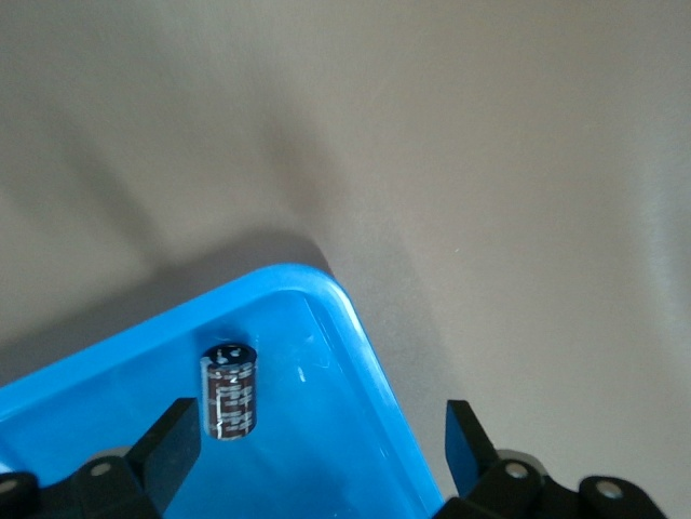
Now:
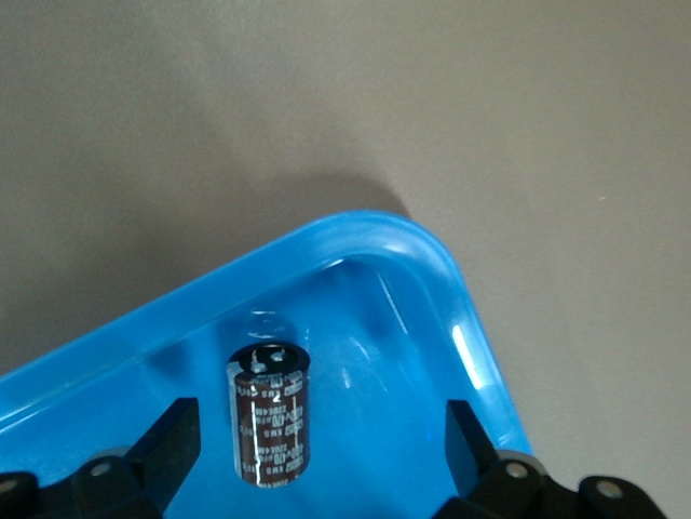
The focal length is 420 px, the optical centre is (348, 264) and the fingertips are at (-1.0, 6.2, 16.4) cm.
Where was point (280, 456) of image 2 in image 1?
[236, 419]
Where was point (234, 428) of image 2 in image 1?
[205, 401]
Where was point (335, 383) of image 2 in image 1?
[276, 371]
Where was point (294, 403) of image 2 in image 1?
[245, 383]
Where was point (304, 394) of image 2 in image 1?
[253, 377]
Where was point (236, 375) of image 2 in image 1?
[208, 366]
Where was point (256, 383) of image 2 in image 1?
[220, 370]
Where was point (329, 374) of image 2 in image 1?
[272, 365]
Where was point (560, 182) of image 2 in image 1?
[428, 240]
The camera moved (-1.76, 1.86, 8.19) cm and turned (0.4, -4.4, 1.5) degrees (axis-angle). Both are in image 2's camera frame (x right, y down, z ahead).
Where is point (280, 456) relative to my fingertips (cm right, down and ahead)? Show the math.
Same point in image 1: (236, 419)
Lens distortion: small
Without the rotation = (236, 419) rotated by (-0.4, 4.4, -1.5) degrees = (274, 422)
Disparity in y = 422 − 456 = -34 px
Pixels from centre = 422 − 264 = 158 px
Depth = (focal length × move down − pixels from centre × move ahead) ÷ disparity = (420 × 1.86 − 158 × 8.19) ÷ (-34) = (781.2 − 1294.02) ÷ (-34) = -512.82 ÷ (-34) = 15.1 cm
Right of the camera = (x − centre x) × depth ÷ focal length = (280 − 348) × 15.1 ÷ 420 = -2.4 cm
Down from the camera = (y − centre y) × depth ÷ focal length = (456 − 264) × 15.1 ÷ 420 = 6.9 cm
Offset = (right, down, depth) − fingertips = (-2.4, 6.9, 15.1) − (-1.0, 6.2, 16.4) = (-1.4, 0.7, -1.3) cm
Would the fingertips close on that exact spot? yes
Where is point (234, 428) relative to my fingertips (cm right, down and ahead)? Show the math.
Same point in image 1: (205, 401)
Lens distortion: small
Without the rotation = (205, 401) rotated by (-0.4, 4.4, -1.5) degrees = (243, 404)
Disparity in y = 404 − 428 = -24 px
Pixels from centre = 404 − 264 = 140 px
Depth = (focal length × move down − pixels from centre × move ahead) ÷ disparity = (420 × 1.86 − 140 × 8.19) ÷ (-24) = (781.2 − 1146.6) ÷ (-24) = -365.4 ÷ (-24) = 15.2 cm
Right of the camera = (x − centre x) × depth ÷ focal length = (234 − 348) × 15.2 ÷ 420 = -4.1 cm
Down from the camera = (y − centre y) × depth ÷ focal length = (428 − 264) × 15.2 ÷ 420 = 5.9 cm
Offset = (right, down, depth) − fingertips = (-4.1, 5.9, 15.2) − (-1.0, 6.2, 16.4) = (-3.1, -0.3, -1.2) cm
Would the fingertips close on that exact spot? maybe
